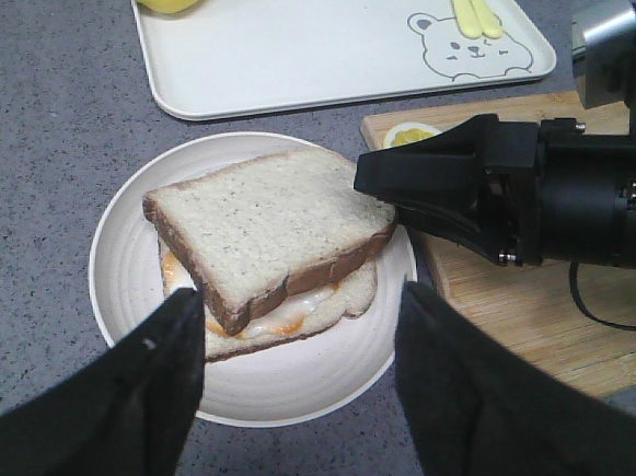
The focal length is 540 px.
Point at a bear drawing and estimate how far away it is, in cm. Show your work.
Pixel: (463, 53)
Endpoints: (422, 40), (528, 71)
Size in the image = √((528 - 422)² + (71 - 40)²) = 110 px
Real size ≈ 10.3 cm
Depth = focal length × real size / size in the image = 540 × 10.3 / 110 = 50.6 cm
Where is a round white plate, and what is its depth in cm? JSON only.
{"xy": [275, 389], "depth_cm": 30.7}
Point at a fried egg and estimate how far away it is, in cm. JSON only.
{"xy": [171, 273], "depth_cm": 31.5}
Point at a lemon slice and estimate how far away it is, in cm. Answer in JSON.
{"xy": [412, 131], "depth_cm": 41.8}
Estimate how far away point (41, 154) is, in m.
0.378
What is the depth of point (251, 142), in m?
0.381
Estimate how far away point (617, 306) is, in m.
0.360
